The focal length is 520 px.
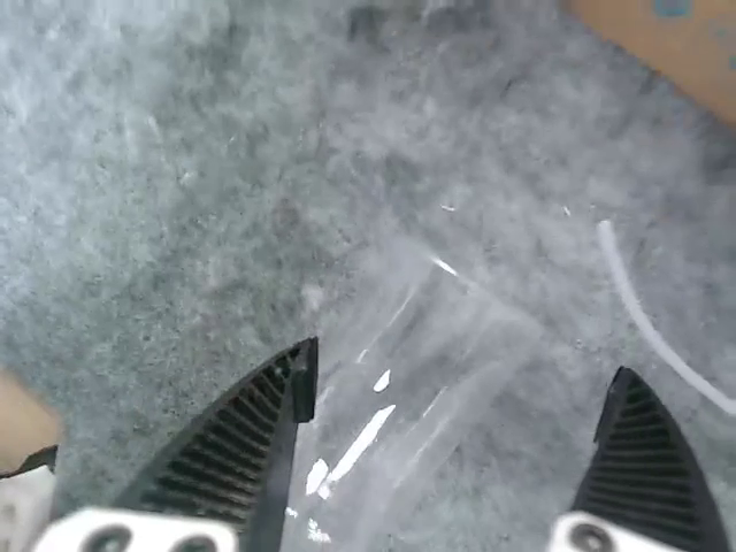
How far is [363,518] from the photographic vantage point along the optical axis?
16.7cm

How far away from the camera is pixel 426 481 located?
0.542 feet

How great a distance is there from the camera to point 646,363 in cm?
15.8

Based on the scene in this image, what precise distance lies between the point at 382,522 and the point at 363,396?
0.135 ft

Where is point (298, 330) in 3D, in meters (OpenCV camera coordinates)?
(-0.026, 0.017, 0.167)

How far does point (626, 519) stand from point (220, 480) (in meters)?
0.07

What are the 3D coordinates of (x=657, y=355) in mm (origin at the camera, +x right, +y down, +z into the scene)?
(84, 24, 158)

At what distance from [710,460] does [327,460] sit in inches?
4.64

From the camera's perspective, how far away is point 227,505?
8.6cm

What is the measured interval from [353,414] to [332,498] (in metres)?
0.03

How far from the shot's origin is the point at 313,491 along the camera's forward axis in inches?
6.63

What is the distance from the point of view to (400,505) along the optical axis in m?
0.17

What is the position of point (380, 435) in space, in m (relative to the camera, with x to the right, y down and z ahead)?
(0.000, 0.051, 0.166)

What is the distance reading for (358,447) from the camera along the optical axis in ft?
0.55

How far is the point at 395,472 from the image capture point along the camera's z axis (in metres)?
0.17

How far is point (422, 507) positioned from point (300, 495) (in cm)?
4.0

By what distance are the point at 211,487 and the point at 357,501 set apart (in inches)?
3.54

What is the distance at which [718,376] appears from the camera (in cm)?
15.6
